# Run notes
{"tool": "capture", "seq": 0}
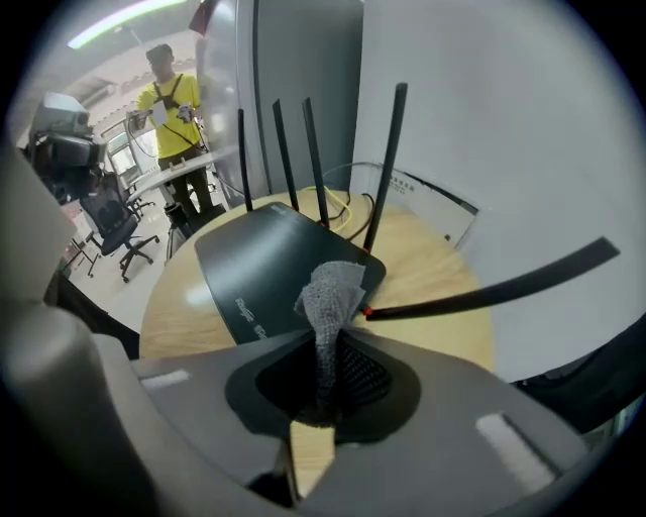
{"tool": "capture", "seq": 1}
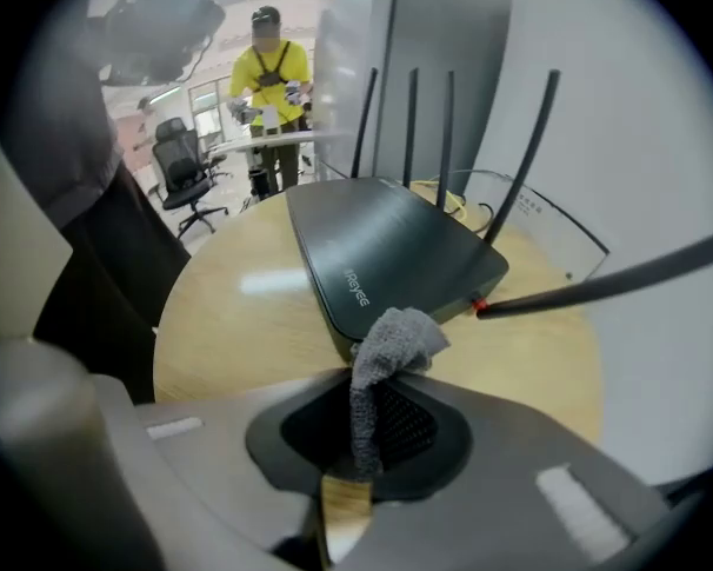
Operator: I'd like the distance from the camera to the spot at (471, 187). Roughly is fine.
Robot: 0.43 metres.
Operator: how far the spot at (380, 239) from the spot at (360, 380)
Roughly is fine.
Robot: 0.11 metres.
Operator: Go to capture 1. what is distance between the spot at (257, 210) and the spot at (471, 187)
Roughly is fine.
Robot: 0.56 metres.
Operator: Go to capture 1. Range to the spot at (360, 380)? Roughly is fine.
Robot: 0.09 metres.
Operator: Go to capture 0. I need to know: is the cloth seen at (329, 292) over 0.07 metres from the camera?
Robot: Yep.
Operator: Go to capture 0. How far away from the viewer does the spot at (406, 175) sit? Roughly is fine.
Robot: 0.34 metres.
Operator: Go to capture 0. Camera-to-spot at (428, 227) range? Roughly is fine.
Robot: 0.32 metres.
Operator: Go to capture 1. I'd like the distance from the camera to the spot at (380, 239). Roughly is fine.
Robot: 0.15 metres.
